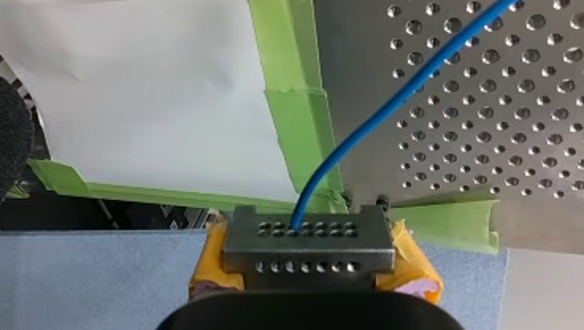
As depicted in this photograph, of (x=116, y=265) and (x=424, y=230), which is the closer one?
(x=424, y=230)

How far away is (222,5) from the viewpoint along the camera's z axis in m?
0.29

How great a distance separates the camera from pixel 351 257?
0.11 metres

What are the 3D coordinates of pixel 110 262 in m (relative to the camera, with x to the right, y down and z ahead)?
(-0.185, 0.100, 0.490)

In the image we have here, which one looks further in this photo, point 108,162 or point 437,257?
point 108,162

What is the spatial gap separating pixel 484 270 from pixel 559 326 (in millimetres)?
108

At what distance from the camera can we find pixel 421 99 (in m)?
0.29

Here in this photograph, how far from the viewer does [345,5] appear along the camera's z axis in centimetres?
26.4

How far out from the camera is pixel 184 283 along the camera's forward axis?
493 millimetres

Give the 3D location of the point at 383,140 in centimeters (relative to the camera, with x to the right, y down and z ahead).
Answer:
(6.3, -1.7, 33.0)

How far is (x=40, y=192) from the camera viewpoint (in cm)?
54.4

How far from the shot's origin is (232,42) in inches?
12.05

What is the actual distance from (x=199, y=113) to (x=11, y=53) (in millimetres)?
183

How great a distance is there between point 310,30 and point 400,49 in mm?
54

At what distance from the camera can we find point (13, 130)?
0.43 metres

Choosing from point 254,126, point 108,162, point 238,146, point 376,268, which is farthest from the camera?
point 108,162

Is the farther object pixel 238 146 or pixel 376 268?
pixel 238 146

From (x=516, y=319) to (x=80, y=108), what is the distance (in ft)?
1.49

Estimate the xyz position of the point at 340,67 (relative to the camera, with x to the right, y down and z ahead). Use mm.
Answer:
(30, -60, 295)

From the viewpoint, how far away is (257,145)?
0.37m

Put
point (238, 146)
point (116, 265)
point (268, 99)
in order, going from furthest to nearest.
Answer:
point (116, 265), point (238, 146), point (268, 99)

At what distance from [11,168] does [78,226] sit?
398 mm

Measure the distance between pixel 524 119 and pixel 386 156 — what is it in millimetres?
93
